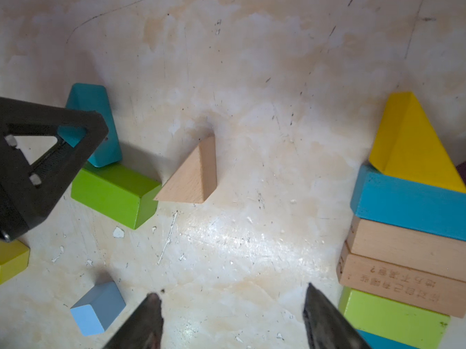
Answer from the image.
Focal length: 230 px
If this photo were printed on thin paper, held up to a light and viewed from the back, on which side would the wood block seen at [409, 155] be: left or right? Format: JSON
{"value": "left"}
If you had to nudge the wood block seen at [409, 155] into the gripper's reach, which direction, right or left, in the camera frame would you nudge it? Format: JSON
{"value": "left"}
